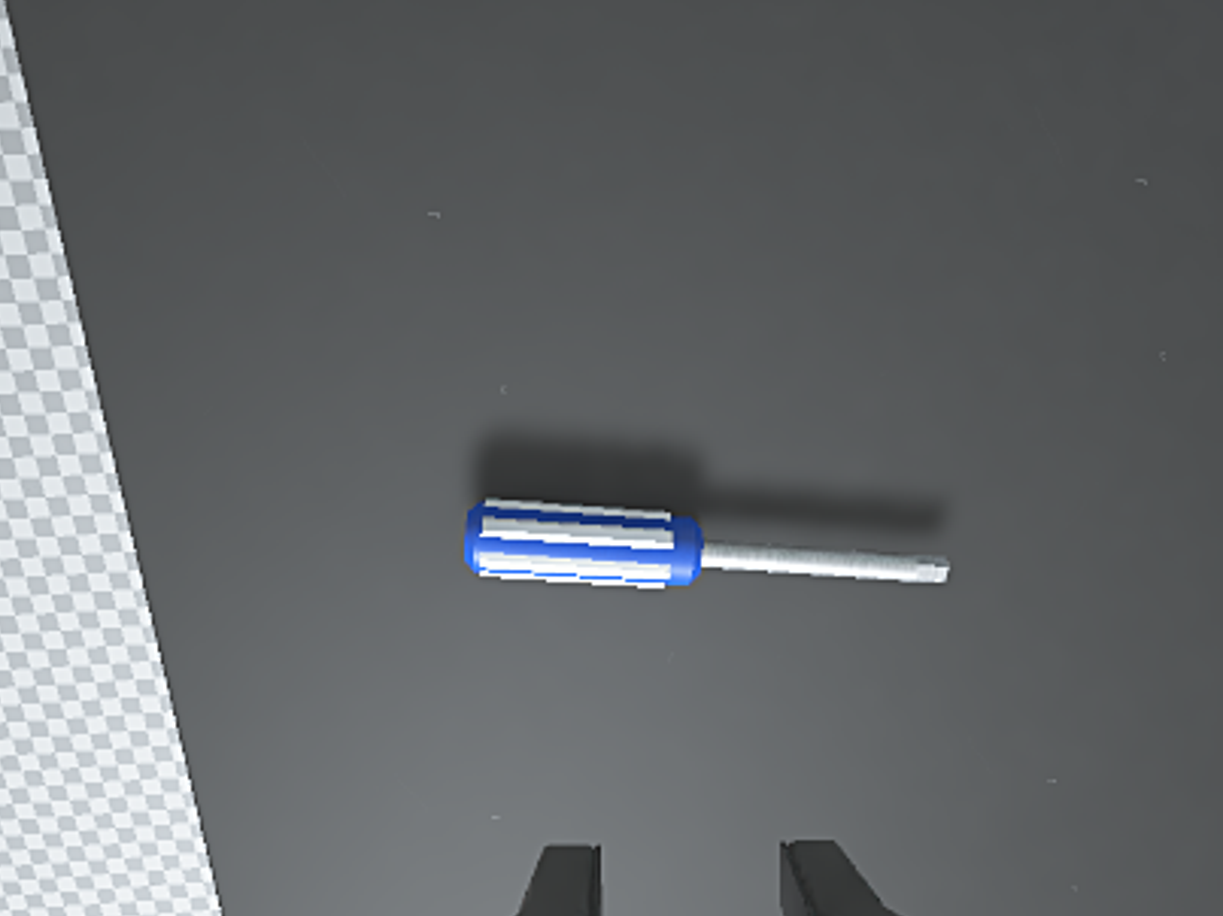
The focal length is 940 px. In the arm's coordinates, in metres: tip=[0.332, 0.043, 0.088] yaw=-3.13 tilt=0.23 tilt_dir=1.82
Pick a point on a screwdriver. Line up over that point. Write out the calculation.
Screwdriver: pixel (647, 547)
Going straight down, the gripper lands at: (623, 545)
Offset right in the picture ≈ 0.007 m
Offset up in the picture ≈ -0.001 m
Picture right, in the arm's axes = (cos(yaw), sin(yaw)) = (cos(-3.13), sin(-3.13)) = (-1.000, -0.012)
Picture up, in the arm's axes = (-sin(yaw), cos(yaw)) = (0.012, -1.000)
Move = offset right × picture right + offset up × picture up = 0.007 × (-1.000, -0.012) + (-0.001) × (0.012, -1.000) = (-0.007, 0.001) m
Target = tip + move = (0.332, 0.043) + (-0.007, 0.001) = (0.325, 0.044) m
Length of the move = √((-0.007)² + 0.001²) = 0.007 m
Lined up before moving (within 0.02 m)? 0.007 < 0.02, so yes
